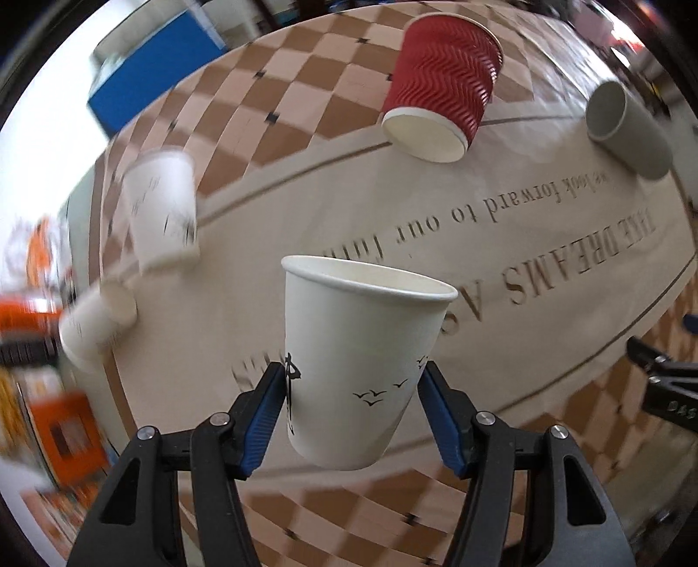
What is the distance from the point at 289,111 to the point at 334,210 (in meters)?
0.120

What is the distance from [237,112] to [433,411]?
0.308 m

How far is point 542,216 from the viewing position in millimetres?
180

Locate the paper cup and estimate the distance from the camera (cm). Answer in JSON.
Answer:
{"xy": [358, 362], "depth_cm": 8.6}

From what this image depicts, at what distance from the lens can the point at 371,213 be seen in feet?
0.644

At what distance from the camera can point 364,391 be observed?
9.0 centimetres

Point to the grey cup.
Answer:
(628,127)

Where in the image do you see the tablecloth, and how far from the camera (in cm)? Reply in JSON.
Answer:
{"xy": [502, 262], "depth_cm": 18.4}

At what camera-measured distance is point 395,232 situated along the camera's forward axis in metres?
0.194

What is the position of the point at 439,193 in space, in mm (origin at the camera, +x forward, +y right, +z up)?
(191, 70, 80)

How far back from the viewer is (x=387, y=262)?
0.193m

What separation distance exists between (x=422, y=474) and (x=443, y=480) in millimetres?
21

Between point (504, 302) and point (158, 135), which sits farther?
point (158, 135)

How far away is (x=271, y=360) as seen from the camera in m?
0.201

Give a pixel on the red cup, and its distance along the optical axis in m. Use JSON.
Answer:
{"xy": [441, 87], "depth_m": 0.129}

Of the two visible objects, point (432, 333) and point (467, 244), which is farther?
point (467, 244)

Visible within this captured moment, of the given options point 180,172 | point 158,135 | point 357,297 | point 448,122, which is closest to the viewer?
point 357,297

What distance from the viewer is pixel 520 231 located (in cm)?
18.2

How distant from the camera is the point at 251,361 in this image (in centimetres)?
20.3

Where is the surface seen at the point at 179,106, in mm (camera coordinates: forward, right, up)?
(228, -224, 246)
